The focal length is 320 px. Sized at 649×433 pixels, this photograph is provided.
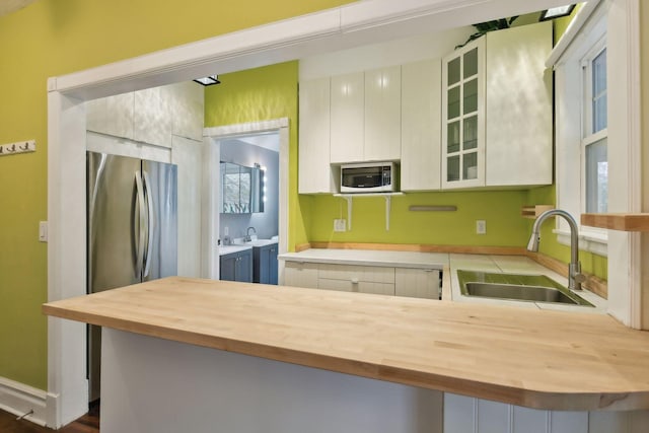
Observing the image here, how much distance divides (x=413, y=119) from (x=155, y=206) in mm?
2281

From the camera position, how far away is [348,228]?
3260 mm

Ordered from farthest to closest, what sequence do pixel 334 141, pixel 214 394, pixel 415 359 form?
pixel 334 141, pixel 214 394, pixel 415 359

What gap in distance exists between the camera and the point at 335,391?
0.95 meters

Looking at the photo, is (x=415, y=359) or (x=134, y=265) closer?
(x=415, y=359)

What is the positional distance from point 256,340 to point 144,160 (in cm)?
232

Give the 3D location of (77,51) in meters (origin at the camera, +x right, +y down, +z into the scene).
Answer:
(-1.42, -0.95, 1.82)

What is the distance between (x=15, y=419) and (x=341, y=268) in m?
2.35

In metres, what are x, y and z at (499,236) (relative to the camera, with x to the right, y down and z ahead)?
(1.53, 0.18, 2.78)

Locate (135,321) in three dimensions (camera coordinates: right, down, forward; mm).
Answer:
(-559, 312, 938)

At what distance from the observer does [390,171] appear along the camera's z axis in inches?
108

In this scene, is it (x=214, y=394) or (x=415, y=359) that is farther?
(x=214, y=394)

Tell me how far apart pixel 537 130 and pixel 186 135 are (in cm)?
303

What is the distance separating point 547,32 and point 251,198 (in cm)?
406

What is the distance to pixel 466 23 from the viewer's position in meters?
1.09

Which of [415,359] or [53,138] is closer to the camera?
[415,359]

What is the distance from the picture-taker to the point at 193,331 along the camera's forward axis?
86 centimetres

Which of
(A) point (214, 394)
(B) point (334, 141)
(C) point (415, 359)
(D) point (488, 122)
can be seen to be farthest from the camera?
(B) point (334, 141)

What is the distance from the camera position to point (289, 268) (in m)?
2.80

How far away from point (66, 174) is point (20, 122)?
58 centimetres

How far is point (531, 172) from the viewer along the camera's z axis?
219cm

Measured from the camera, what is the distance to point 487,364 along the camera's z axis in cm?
66

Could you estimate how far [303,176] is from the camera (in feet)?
9.94
